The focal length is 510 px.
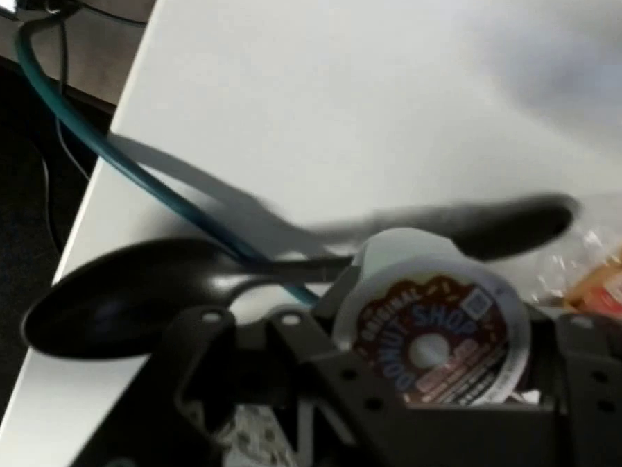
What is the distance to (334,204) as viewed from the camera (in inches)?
11.29

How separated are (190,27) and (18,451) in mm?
271

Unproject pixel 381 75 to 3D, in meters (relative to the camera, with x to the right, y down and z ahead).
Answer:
(0.036, -0.081, 0.262)

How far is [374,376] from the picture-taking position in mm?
95

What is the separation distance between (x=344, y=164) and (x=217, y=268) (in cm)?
8.8

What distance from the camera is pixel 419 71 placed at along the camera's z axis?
0.265 metres

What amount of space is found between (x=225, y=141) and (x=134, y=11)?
0.873m

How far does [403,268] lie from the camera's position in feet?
0.425

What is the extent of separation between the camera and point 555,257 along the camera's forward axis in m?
0.329

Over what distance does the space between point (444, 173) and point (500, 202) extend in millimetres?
44

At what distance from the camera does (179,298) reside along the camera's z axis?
10.10 inches

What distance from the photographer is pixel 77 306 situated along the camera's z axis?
0.232 metres

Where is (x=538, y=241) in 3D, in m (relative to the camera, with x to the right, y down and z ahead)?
(0.134, 0.005, 0.300)

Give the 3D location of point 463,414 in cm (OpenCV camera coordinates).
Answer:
(2.8, 3.3, 9.3)

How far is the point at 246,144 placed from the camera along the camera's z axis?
0.264 m

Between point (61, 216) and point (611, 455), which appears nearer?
point (611, 455)

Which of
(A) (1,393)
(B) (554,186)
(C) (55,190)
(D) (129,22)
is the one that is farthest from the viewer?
(A) (1,393)

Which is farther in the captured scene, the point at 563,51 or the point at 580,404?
the point at 563,51

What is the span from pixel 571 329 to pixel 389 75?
0.179m

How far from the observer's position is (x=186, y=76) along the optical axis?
24.5 centimetres

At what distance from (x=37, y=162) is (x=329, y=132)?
96.2 cm

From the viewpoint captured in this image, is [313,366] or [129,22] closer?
[313,366]

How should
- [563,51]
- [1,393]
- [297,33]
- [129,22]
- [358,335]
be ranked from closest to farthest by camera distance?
[358,335]
[297,33]
[563,51]
[129,22]
[1,393]
